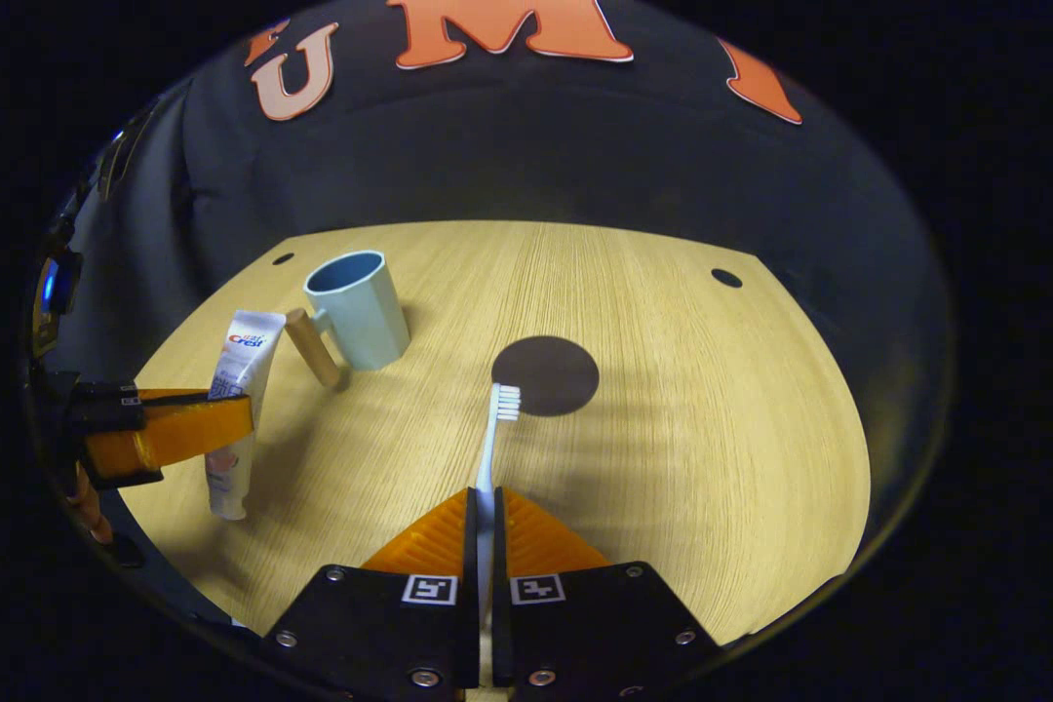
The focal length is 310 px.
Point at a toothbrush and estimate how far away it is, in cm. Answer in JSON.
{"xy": [505, 393], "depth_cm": 17.1}
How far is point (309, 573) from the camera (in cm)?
13.6
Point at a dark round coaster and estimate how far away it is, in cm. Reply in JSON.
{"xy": [544, 364], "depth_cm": 25.5}
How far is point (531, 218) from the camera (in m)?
0.505
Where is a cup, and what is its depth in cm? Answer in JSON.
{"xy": [349, 289], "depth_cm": 20.8}
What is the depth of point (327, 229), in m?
0.586
